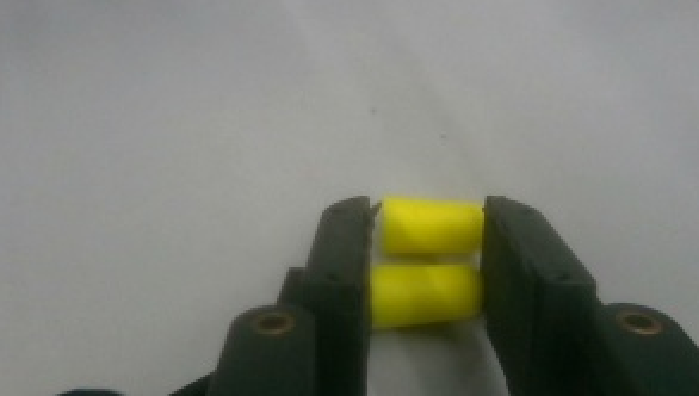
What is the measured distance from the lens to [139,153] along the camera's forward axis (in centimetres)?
13.5

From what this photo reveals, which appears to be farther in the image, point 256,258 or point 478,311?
point 256,258

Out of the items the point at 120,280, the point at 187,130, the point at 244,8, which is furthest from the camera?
the point at 244,8

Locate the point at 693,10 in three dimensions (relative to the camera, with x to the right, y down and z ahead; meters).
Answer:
(0.105, -0.057, 0.152)

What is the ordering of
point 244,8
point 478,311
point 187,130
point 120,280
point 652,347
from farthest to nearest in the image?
point 244,8 → point 187,130 → point 120,280 → point 478,311 → point 652,347

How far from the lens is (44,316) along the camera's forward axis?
0.113 metres

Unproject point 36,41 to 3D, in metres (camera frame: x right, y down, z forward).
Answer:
(-0.091, -0.046, 0.158)

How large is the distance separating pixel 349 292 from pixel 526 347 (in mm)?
25

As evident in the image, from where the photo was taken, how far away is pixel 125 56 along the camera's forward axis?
153 mm

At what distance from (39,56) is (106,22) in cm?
2.1

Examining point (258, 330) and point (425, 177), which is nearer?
point (258, 330)

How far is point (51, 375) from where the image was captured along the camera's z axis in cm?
10.6

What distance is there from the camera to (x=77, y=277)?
0.117 meters

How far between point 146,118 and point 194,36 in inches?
1.23

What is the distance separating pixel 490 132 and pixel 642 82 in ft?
0.156

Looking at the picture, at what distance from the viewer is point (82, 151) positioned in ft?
0.445

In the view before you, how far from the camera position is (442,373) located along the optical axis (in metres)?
0.102

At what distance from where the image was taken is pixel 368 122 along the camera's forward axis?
0.136 m

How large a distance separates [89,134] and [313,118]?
5.8 cm

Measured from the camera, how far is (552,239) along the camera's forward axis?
7.7 centimetres

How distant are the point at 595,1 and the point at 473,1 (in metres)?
0.038

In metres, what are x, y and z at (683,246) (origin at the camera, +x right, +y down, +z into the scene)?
(0.076, 0.011, 0.112)

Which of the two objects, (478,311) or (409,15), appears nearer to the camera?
(478,311)
